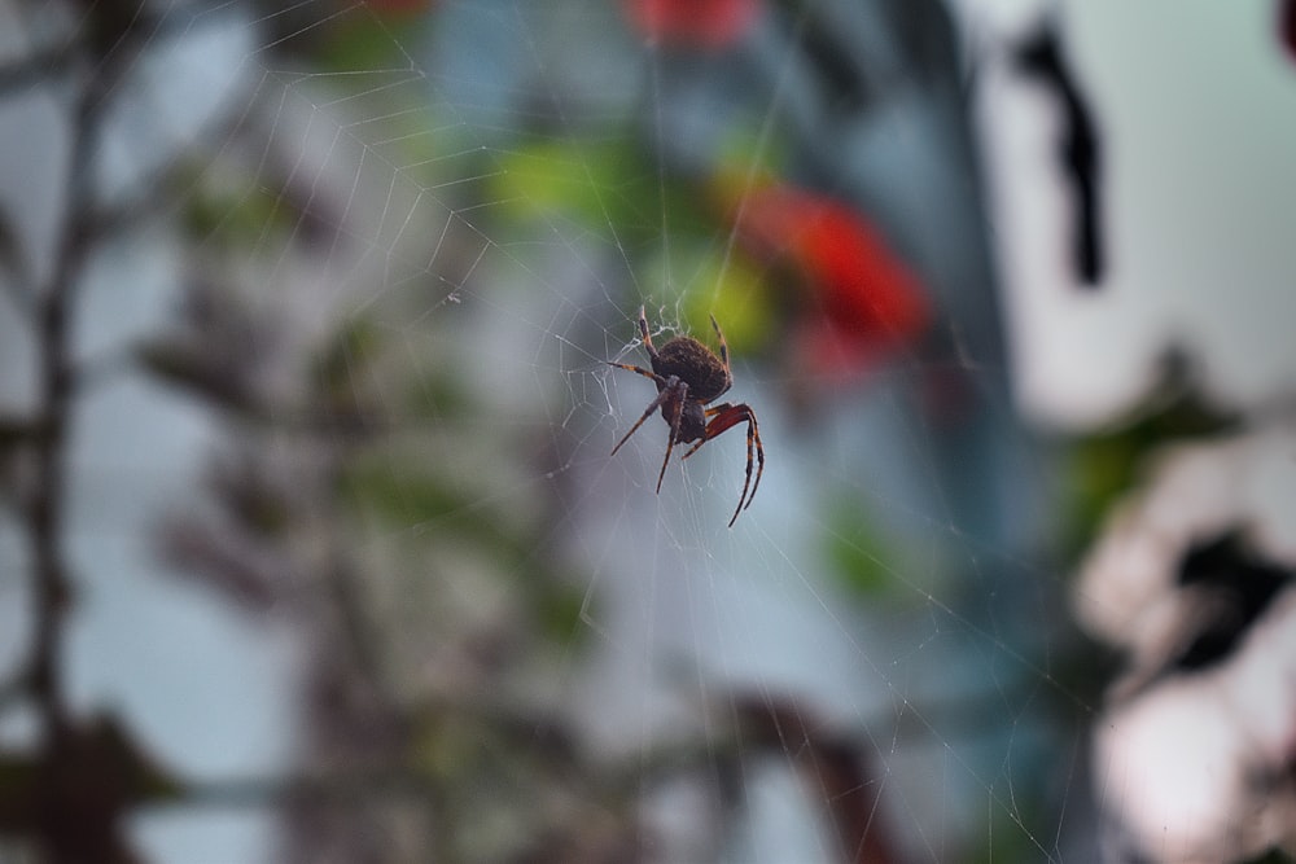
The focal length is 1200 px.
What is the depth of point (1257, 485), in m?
0.348
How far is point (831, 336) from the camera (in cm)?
36.2
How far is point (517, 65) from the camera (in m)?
0.340
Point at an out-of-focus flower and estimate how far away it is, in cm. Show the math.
Location: (832, 276)
Opposite edges: (734, 185), (894, 349)
Size in pixels = √((894 - 734)² + (349 - 185)²) = 229 px
True size ≈ 7.0 cm
Depth = focal length × true size / size in pixels = 1200 × 7.0 / 229 = 36.7 cm
